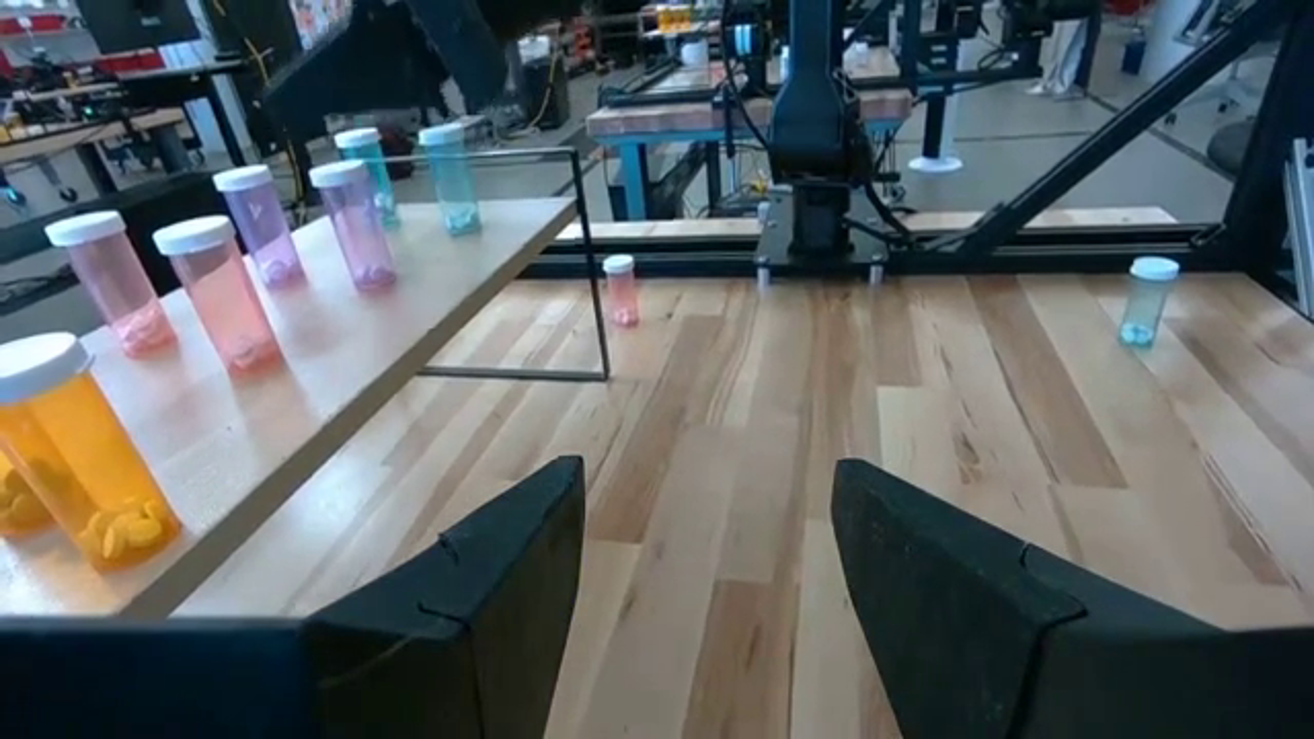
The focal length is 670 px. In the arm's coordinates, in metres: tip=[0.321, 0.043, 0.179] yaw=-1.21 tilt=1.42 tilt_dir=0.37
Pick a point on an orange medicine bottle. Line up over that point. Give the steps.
Orange medicine bottle: at (66, 442)
Spot straight below the gripper: below the picture
Offset right in the picture: about -0.167 m
Offset up in the picture: about 0.055 m
Picture right, in the arm's axes = (cos(yaw), sin(yaw)) = (cos(-1.21), sin(-1.21)) = (0.353, -0.936)
Picture up, in the arm's axes = (-sin(yaw), cos(yaw)) = (0.936, 0.353)
Move = offset right * picture right + offset up * picture up = -0.167 * (0.353, -0.936) + 0.055 * (0.936, 0.353) = (-0.007, 0.176) m
Target = tip + move = (0.321, 0.043) + (-0.007, 0.176) = (0.314, 0.219) m
Distance to move = sqrt((-0.007)^2 + 0.176^2) = 0.176 m
Lined up before the move (within 0.02 m)? 0.176 >= 0.02, so no
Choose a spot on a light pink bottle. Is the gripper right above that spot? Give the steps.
Light pink bottle: at (89, 235)
Spot straight below the gripper: below the picture
Offset right in the picture: about -0.255 m
Offset up in the picture: about 0.188 m
Picture right, in the arm's axes = (cos(yaw), sin(yaw)) = (cos(-1.21), sin(-1.21)) = (0.353, -0.936)
Picture up, in the arm's axes = (-sin(yaw), cos(yaw)) = (0.936, 0.353)
Move = offset right * picture right + offset up * picture up = -0.255 * (0.353, -0.936) + 0.188 * (0.936, 0.353) = (0.086, 0.305) m
Target = tip + move = (0.321, 0.043) + (0.086, 0.305) = (0.407, 0.348) m
Distance to move = sqrt(0.086^2 + 0.305^2) = 0.317 m
Lined up (within 0.02 m)? 0.317 >= 0.02, so no
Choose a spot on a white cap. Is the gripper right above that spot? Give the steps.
White cap: at (44, 360)
Spot straight below the gripper: below the picture
Offset right in the picture: about -0.164 m
Offset up in the picture: about 0.059 m
Picture right, in the arm's axes = (cos(yaw), sin(yaw)) = (cos(-1.21), sin(-1.21)) = (0.353, -0.936)
Picture up, in the arm's axes = (-sin(yaw), cos(yaw)) = (0.936, 0.353)
Move = offset right * picture right + offset up * picture up = -0.164 * (0.353, -0.936) + 0.059 * (0.936, 0.353) = (-0.003, 0.174) m
Target = tip + move = (0.321, 0.043) + (-0.003, 0.174) = (0.318, 0.217) m
Distance to move = sqrt((-0.003)^2 + 0.174^2) = 0.174 m
Lined up (within 0.02 m)? 0.174 >= 0.02, so no
